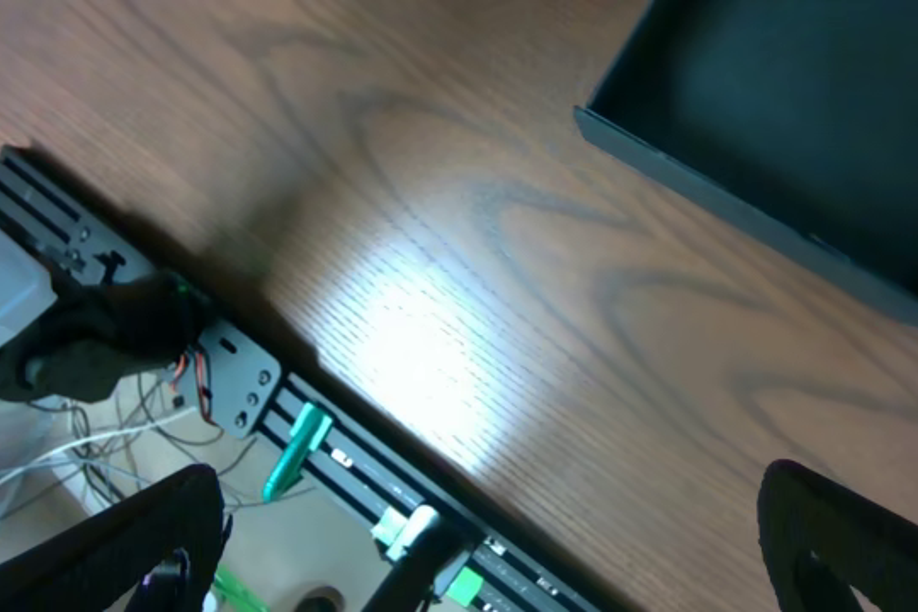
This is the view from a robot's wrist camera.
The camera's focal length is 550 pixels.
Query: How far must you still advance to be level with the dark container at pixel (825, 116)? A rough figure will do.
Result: 25 centimetres.
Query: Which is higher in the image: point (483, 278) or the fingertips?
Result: Point (483, 278).
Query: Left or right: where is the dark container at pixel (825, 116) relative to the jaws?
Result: Right.
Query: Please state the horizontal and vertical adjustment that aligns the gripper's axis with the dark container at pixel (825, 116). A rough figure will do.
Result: 19 centimetres to the right; 4 centimetres up.
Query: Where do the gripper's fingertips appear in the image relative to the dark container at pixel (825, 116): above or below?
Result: Below.
